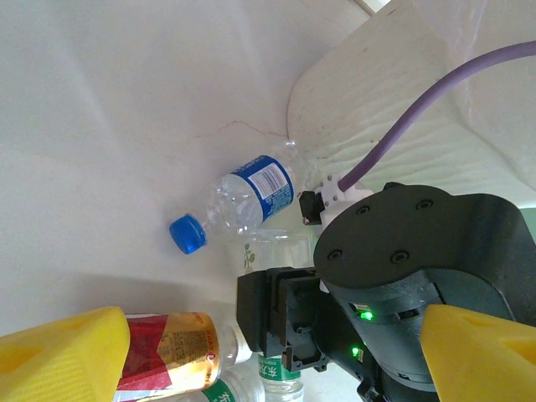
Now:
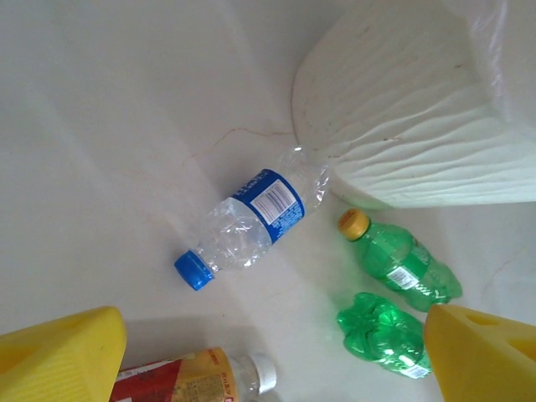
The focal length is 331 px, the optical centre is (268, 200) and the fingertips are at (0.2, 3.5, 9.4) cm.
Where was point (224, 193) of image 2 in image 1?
[222, 172]
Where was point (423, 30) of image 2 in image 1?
[413, 51]
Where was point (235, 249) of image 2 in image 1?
[230, 218]
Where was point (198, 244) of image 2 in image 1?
[194, 212]
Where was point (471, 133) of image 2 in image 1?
[442, 136]
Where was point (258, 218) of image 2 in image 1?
[254, 191]
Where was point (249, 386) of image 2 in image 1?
[228, 353]
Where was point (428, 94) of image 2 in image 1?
[411, 102]
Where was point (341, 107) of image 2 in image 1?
[335, 113]
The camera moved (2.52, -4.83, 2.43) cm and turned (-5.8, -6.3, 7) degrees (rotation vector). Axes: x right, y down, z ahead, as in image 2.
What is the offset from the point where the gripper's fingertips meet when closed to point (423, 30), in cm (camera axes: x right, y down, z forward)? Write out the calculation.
Match in image 1: (413, 51)
Lens distortion: small
Corrected for the turn = (413, 51) rotated by (5.8, 6.3, -7) degrees = (445, -23)
Disparity in y = -23 - 30 = -53 px
Pixels from centre = -23 - 200 = -223 px
Depth = (focal length * move down - pixels from centre * move ahead) / disparity = (331 * (-4.83) - (-223) * 2.43) / (-53) = (-1598.73 - (-541.89)) / (-53) = -1056.84 / (-53) = 19.9 cm
Right of the camera ~ 9.5 cm
Down from the camera ~ -10.3 cm
Offset = (right, down, depth) - fingertips = (9.5, -10.3, 19.9) - (0.2, 3.5, 9.4) = (9.3, -13.8, 10.5) cm
Would closing now pinch that exact spot? no
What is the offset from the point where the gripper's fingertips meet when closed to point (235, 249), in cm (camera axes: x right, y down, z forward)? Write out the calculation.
Match in image 1: (230, 218)
Lens distortion: small
Corrected for the turn = (230, 218) rotated by (5.8, 6.3, -7) degrees = (267, 187)
Disparity in y = 187 - 249 = -62 px
Pixels from centre = 187 - 200 = -13 px
Depth = (focal length * move down - pixels from centre * move ahead) / disparity = (331 * (-4.83) - (-13) * 2.43) / (-62) = (-1598.73 - (-31.59)) / (-62) = -1567.14 / (-62) = 25.3 cm
Right of the camera = (x - centre x) * depth / focal length = (235 - 268) * 25.3 / 331 = -2.5 cm
Down from the camera = (y - centre y) * depth / focal length = (249 - 200) * 25.3 / 331 = 3.7 cm
Offset = (right, down, depth) - fingertips = (-2.5, 3.7, 25.3) - (0.2, 3.5, 9.4) = (-2.7, 0.2, 15.9) cm
Would closing now pinch that exact spot? no
